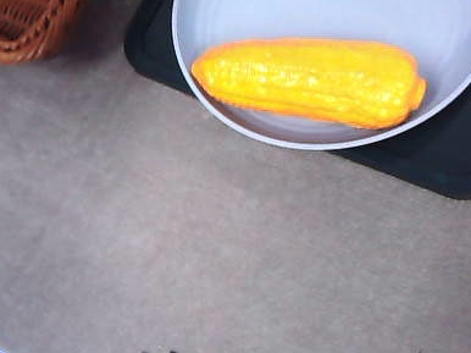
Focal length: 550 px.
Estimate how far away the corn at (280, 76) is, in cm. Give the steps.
True span ~ 13.7 cm
Edge pixels: (191, 68), (425, 90)
Span in pixels = sqrt((425 - 191)**2 + (90 - 68)**2) = 235 px
Distance = focal length * true span / span in pixels = 550 * 13.7 / 235 = 32.1 cm
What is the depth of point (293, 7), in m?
0.379
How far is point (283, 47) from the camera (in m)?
0.327
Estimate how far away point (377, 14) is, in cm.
36.1
